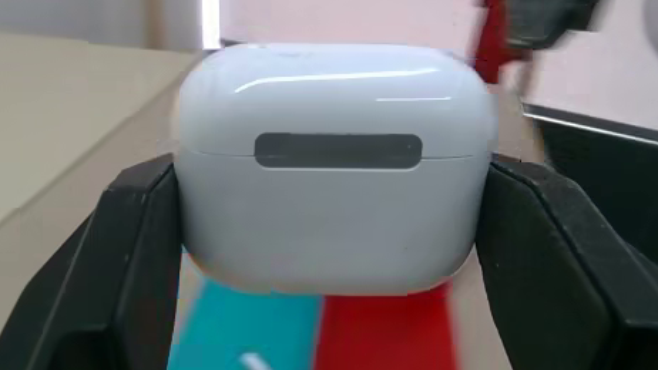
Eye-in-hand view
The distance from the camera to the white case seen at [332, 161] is 9 centimeters.
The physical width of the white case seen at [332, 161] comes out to 5 centimeters.
